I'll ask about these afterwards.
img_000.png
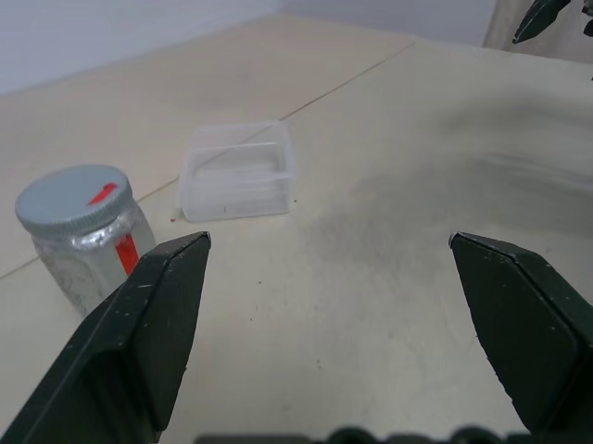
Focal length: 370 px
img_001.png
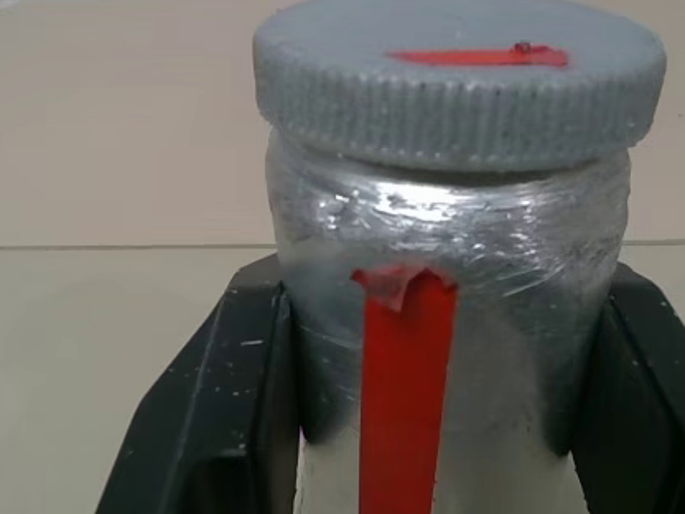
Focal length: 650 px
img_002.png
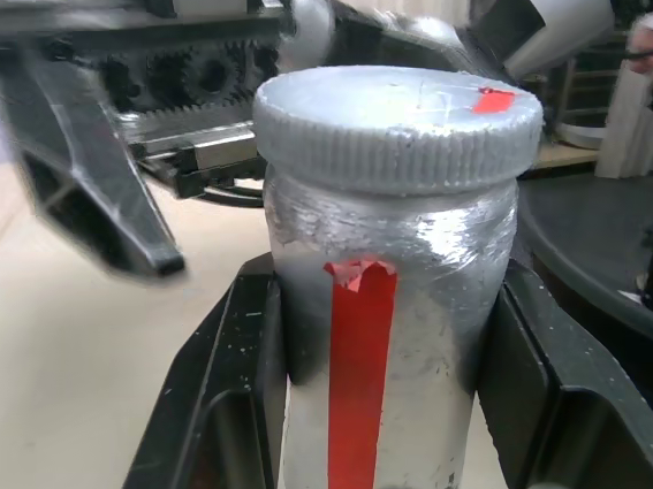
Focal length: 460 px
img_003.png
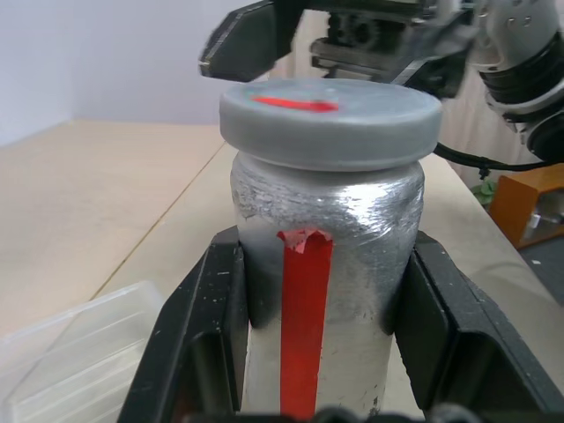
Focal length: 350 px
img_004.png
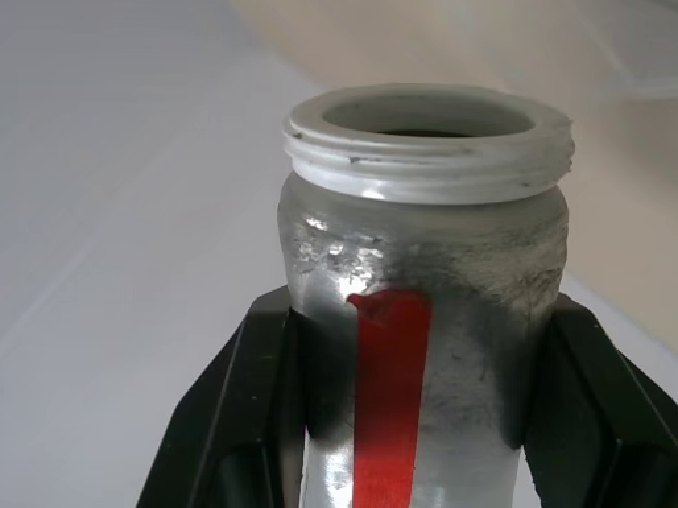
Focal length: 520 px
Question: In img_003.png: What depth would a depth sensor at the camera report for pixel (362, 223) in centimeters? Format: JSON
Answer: {"answer_cm": 6.5}

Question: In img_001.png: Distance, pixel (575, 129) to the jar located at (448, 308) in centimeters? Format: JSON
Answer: {"answer_cm": 2.1}

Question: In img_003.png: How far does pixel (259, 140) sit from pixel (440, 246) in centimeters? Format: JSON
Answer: {"answer_cm": 4.9}

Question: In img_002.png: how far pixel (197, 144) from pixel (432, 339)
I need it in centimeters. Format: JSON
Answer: {"answer_cm": 7.4}

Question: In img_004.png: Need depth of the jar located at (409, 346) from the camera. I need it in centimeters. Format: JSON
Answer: {"answer_cm": 6.9}

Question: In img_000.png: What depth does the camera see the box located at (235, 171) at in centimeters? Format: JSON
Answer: {"answer_cm": 35.0}

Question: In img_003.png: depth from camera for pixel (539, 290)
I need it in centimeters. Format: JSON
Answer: {"answer_cm": 29.6}

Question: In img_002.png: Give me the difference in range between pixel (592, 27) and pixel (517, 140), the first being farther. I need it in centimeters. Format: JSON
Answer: {"answer_cm": 20.4}

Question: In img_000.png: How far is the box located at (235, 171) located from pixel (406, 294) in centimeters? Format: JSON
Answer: {"answer_cm": 19.5}

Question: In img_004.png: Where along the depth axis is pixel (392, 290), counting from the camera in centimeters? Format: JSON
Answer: {"answer_cm": 6.6}

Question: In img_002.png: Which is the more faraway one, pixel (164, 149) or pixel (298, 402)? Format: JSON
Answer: {"answer": "pixel (164, 149)"}

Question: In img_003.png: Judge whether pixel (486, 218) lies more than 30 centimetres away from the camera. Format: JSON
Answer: {"answer": true}

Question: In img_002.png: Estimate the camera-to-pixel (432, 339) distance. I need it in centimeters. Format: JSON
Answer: {"answer_cm": 7.0}

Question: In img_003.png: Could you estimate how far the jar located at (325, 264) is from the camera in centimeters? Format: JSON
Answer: {"answer_cm": 6.7}

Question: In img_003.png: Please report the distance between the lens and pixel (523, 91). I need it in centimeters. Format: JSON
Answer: {"answer_cm": 26.7}

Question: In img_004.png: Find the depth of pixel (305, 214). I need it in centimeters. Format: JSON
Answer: {"answer_cm": 7.1}

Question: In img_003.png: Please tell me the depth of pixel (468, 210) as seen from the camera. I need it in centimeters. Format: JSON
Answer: {"answer_cm": 41.6}

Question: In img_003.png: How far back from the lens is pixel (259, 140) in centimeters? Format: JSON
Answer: {"answer_cm": 6.3}

